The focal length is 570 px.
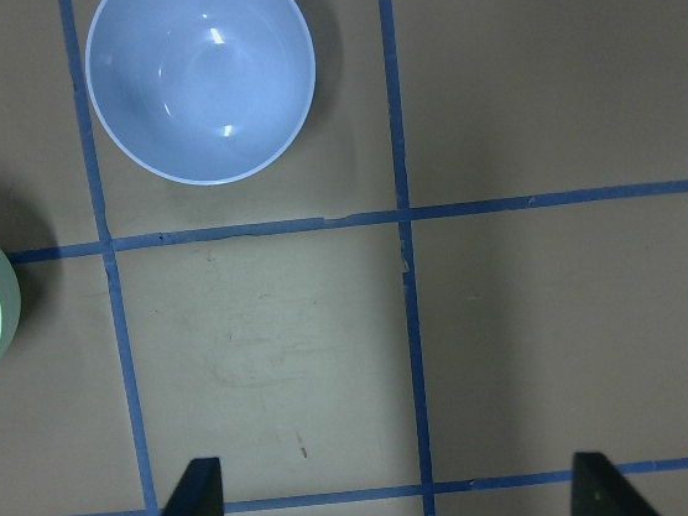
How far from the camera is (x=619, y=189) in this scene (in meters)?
0.454

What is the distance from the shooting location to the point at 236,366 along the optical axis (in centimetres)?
48.1

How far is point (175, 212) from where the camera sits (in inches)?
18.17

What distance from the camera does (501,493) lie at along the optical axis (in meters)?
0.495

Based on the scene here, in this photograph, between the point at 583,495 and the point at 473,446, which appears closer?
the point at 583,495

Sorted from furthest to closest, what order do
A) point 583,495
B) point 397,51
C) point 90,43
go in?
point 397,51
point 90,43
point 583,495

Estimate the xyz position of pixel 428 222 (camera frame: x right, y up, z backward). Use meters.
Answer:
(0.068, 0.029, -0.461)

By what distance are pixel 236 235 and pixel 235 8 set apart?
0.169 metres

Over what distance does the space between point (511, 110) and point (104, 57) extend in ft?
0.977

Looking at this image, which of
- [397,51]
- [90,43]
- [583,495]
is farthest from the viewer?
[397,51]

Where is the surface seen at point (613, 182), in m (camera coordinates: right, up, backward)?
(0.214, 0.060, -0.454)

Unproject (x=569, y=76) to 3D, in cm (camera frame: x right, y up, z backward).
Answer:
(17.4, 14.0, -44.2)

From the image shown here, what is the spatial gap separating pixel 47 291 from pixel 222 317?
14.4cm

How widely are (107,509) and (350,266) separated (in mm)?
304

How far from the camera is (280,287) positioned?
47.0cm

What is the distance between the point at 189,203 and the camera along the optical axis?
46.0 centimetres

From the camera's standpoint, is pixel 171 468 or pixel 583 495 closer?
pixel 583 495

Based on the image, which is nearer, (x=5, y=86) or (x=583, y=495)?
(x=583, y=495)

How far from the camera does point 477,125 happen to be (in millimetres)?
449

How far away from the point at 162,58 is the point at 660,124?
38.4 cm

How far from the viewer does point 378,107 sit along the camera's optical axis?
44.7cm

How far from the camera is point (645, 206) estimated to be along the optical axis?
17.97 inches

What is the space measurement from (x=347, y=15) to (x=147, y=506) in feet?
1.453
